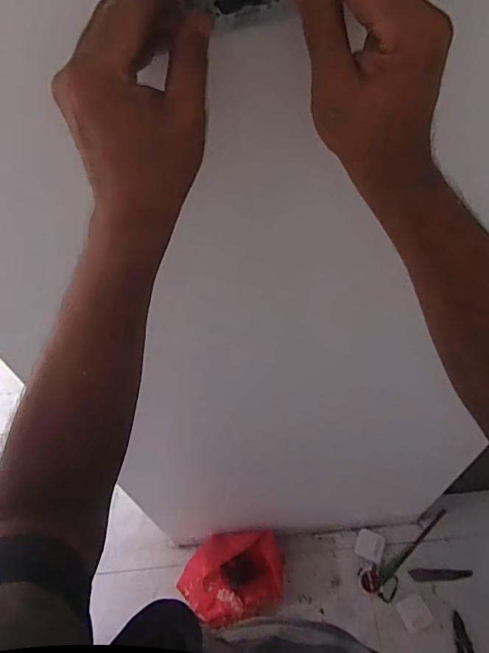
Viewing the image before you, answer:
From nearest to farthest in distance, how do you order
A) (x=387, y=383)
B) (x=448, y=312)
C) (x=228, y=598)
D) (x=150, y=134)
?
(x=150, y=134) → (x=448, y=312) → (x=228, y=598) → (x=387, y=383)

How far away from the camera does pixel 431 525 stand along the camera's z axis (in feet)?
4.591

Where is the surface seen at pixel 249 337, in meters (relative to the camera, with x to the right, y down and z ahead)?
(0.013, 0.032, 1.269)

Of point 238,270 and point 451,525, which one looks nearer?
point 238,270

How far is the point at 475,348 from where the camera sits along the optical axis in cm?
30.3

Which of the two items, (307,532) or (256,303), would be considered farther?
(307,532)

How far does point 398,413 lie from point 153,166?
1.235 metres

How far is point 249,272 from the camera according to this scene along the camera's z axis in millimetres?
1223

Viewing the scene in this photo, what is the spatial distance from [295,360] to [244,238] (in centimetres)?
36.8

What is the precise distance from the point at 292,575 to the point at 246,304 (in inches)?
31.99

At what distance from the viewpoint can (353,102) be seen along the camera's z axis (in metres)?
0.250

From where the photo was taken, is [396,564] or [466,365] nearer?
[466,365]

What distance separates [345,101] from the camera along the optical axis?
0.251m

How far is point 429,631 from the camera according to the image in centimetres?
124.7

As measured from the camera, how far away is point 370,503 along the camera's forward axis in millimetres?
1370

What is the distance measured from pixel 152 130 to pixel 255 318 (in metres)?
1.021

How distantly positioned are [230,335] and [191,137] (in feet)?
3.302

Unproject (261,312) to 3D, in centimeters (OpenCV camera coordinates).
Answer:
(4.7, -3.9, 125.8)

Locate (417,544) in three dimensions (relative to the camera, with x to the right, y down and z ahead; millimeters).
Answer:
(527, 661, 1393)

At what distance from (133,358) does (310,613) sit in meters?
1.289

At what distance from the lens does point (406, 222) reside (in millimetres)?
287

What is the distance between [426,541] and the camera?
138.0 cm

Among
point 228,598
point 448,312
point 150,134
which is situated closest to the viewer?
point 150,134
